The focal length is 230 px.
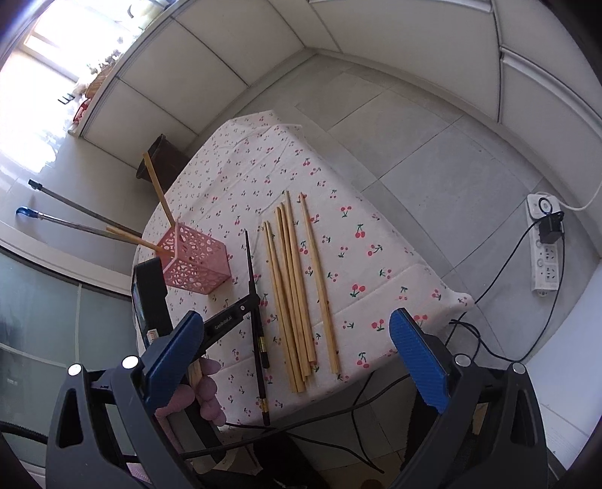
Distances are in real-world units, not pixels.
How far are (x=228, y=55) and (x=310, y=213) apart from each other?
1.141m

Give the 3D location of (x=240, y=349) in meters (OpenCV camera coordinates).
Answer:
(-0.078, 0.139, 0.295)

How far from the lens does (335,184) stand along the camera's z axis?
0.299 metres

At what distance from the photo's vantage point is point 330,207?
0.291 metres

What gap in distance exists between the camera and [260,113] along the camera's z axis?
0.542 meters

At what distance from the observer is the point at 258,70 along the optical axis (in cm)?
97.5

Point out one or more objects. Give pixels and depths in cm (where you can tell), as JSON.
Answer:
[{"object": "dark bin", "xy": [162, 158], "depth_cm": 90.6}, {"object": "wooden chopsticks", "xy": [294, 293], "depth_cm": 27.4}, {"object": "power strip", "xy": [542, 248]}]

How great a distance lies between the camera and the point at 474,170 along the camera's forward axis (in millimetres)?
420

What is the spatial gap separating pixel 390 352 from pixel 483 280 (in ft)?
1.078

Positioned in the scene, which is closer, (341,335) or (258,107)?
(341,335)

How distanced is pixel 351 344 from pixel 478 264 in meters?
0.358

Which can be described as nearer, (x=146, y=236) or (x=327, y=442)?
(x=327, y=442)

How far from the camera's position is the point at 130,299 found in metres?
0.581

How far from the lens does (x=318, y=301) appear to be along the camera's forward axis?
26.0 centimetres

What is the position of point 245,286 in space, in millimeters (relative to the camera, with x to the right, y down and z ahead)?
(-74, 54, 325)

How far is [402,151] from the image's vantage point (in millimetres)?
545

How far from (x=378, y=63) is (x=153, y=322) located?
37.58 inches

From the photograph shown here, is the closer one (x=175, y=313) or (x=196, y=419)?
(x=196, y=419)
